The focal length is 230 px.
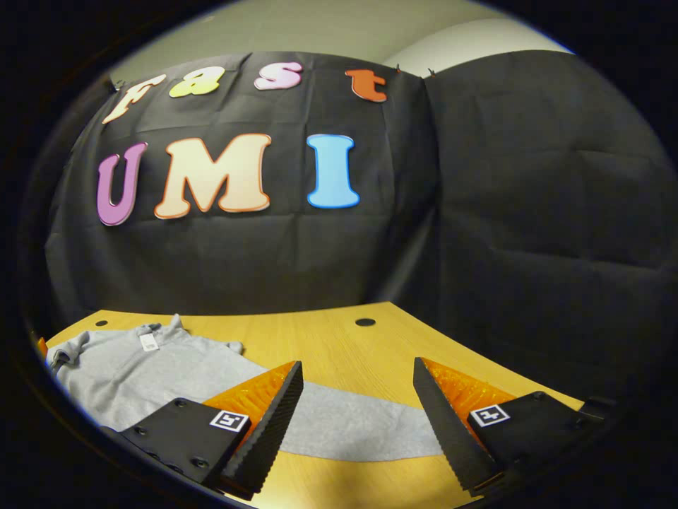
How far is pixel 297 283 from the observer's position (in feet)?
2.356

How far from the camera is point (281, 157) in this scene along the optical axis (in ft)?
2.212

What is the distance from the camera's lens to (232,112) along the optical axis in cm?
59.8

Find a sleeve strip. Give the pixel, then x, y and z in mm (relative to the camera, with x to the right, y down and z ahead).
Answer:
[356,428], at (16, 258, 211)

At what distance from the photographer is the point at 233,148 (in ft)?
2.029

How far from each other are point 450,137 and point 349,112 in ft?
1.385

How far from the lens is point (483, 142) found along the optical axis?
57.4 centimetres

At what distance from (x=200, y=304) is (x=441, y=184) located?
102.3cm

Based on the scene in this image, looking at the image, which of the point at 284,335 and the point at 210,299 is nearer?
the point at 284,335

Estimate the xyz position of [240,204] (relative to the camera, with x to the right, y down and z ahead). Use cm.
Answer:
(-31.0, -17.7, 64.4)

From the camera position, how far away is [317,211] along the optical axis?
0.725 meters

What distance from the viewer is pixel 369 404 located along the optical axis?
0.853ft

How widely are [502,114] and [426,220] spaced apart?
0.586m

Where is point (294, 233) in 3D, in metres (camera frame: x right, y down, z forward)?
(-0.143, -0.075, 0.707)

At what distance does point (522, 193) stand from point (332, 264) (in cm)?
66.7

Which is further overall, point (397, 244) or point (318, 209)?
point (397, 244)

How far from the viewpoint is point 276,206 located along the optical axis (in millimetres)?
681

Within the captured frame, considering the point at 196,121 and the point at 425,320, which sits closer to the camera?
the point at 196,121
